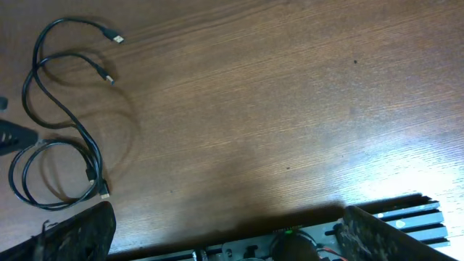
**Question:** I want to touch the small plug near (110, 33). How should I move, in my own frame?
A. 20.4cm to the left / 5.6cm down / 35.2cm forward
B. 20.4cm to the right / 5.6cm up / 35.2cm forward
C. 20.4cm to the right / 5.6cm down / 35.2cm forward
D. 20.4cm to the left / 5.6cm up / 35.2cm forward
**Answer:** D. 20.4cm to the left / 5.6cm up / 35.2cm forward

